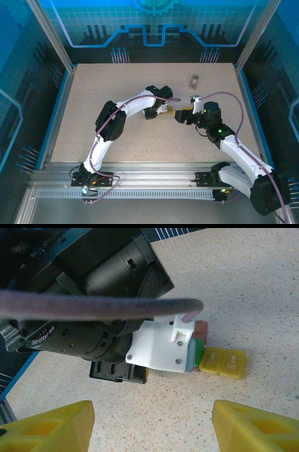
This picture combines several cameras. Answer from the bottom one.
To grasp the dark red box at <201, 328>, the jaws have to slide right.
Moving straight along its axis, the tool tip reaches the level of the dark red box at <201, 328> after 20 centimetres.
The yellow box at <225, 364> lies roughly 19 centimetres from the fingertips.
